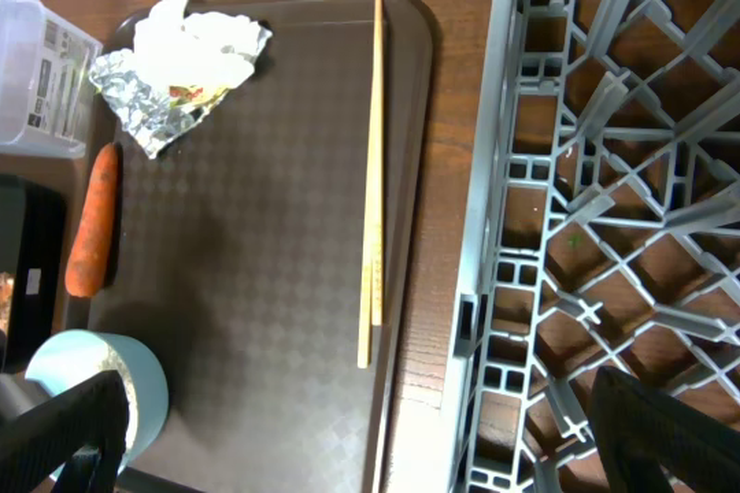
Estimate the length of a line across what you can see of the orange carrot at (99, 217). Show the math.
Real size ≈ 13.1 cm
Endpoints: (79, 297), (116, 150)
Size in pixels = √((116 - 79)² + (297 - 150)²) = 152 px
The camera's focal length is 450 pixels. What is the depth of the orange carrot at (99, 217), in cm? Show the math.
Depth = focal length · real size / size in pixels = 450 · 13.1 / 152 = 38.8 cm
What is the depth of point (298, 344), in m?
0.337
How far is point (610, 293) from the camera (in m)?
0.275
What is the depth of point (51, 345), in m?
0.348
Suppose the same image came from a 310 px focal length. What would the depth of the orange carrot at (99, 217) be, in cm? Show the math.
Depth = focal length · real size / size in pixels = 310 · 13.1 / 152 = 26.7 cm
